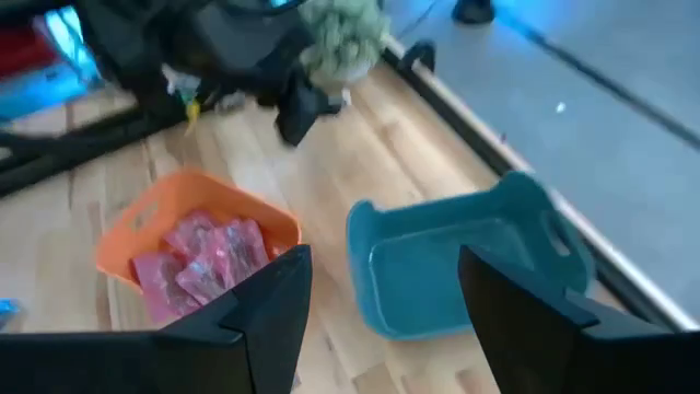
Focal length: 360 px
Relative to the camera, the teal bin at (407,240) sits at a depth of 0.416 meters.
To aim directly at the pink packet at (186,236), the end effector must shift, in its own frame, down.
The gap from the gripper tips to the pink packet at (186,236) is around 0.388 meters.
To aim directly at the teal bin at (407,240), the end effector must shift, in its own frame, down.
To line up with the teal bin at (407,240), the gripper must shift right.
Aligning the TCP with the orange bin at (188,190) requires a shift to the left.
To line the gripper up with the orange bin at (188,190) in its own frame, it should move 0.218 meters to the left and 0.089 meters down.
